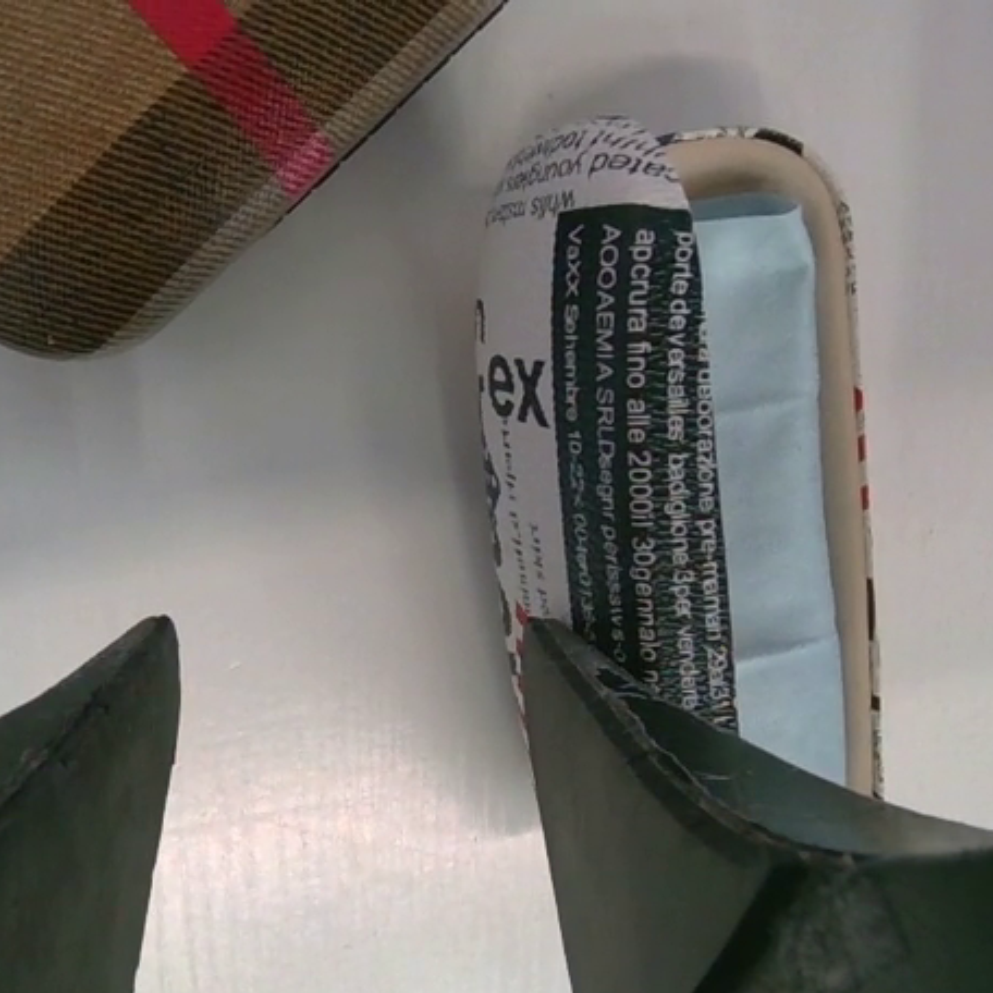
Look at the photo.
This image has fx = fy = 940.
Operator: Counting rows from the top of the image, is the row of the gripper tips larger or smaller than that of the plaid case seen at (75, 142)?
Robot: The row number is larger for the gripper tips.
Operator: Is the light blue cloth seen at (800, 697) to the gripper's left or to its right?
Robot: Hmm, right.
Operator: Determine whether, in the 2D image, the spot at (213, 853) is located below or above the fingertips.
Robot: The spot at (213, 853) appears below the fingertips in the 2D image.
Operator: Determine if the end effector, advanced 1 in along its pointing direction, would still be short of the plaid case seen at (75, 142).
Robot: Yes
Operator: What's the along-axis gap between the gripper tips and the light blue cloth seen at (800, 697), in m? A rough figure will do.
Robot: 0.01 m along the approach axis.
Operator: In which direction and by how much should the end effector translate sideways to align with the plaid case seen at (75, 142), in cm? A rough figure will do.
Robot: Close to 4 cm to the left.
